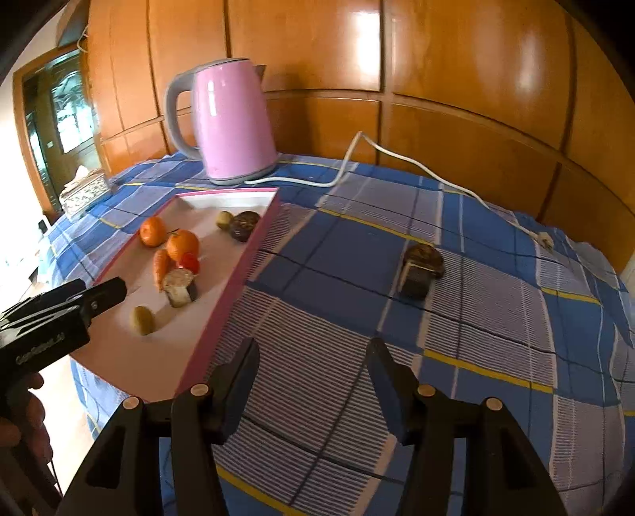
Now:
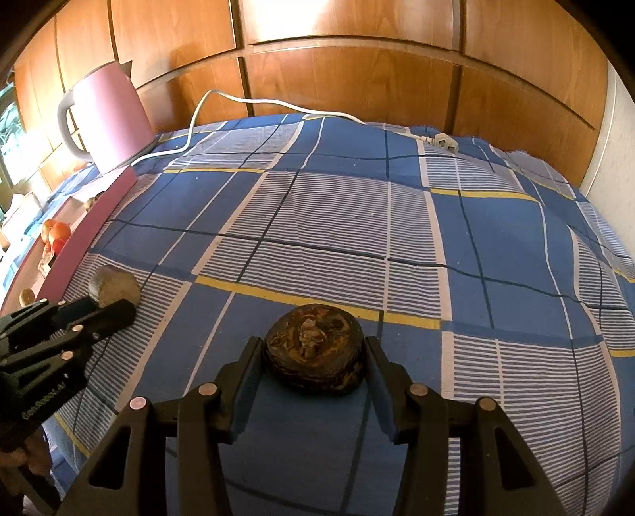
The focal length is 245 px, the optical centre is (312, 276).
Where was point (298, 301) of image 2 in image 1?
[494, 375]
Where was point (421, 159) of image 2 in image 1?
[537, 261]
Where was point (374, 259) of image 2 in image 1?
[524, 346]
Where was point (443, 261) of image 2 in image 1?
[553, 349]
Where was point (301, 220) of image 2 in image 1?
[480, 309]
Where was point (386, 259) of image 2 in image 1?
[529, 346]
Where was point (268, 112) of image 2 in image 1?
[397, 165]
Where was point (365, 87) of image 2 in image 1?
[487, 168]
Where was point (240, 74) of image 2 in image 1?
[376, 119]
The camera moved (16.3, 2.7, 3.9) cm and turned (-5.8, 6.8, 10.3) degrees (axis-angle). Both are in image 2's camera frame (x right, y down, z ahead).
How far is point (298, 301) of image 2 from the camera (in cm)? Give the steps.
Match in image 1: (494, 375)
Lens distortion: too large to triangulate
Depth by eye ≈ 14.7 cm
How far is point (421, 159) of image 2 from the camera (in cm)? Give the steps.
Match in image 1: (537, 261)
Lens distortion: too large to triangulate
Depth by eye ≈ 23.1 cm
